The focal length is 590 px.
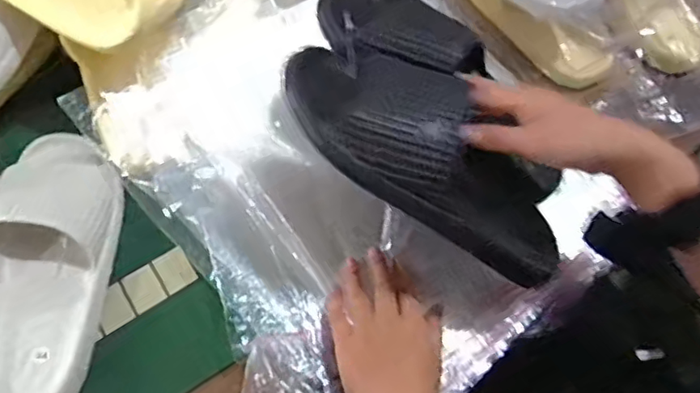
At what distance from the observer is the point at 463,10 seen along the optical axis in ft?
2.185

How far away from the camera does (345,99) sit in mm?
438

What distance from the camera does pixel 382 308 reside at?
0.488 meters

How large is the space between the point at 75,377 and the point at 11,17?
324 millimetres

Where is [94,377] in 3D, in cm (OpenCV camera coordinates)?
(-21.8, 15.3, 51.6)

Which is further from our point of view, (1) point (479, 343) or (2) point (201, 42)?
(2) point (201, 42)

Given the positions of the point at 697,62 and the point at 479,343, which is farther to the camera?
the point at 697,62

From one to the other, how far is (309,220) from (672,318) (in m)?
0.367

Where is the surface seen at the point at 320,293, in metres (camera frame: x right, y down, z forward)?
(-0.025, 0.084, 0.521)

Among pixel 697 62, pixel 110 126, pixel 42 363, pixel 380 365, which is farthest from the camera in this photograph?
pixel 697 62

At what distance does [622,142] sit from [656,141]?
0.074 ft

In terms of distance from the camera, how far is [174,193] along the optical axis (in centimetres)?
55.2

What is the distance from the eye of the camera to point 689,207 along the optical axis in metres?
0.423

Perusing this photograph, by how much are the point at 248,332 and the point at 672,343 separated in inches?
16.19

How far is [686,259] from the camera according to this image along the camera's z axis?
0.445 m

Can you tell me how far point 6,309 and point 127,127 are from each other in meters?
0.187

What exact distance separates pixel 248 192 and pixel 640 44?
447 millimetres

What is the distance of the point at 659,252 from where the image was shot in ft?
1.492

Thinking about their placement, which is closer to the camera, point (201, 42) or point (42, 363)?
point (42, 363)

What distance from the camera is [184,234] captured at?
54.0 cm

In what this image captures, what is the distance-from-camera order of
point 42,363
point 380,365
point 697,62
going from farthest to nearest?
1. point 697,62
2. point 42,363
3. point 380,365

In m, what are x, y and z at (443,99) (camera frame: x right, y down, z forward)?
(0.070, -0.072, 0.431)

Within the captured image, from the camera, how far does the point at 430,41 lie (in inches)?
18.81
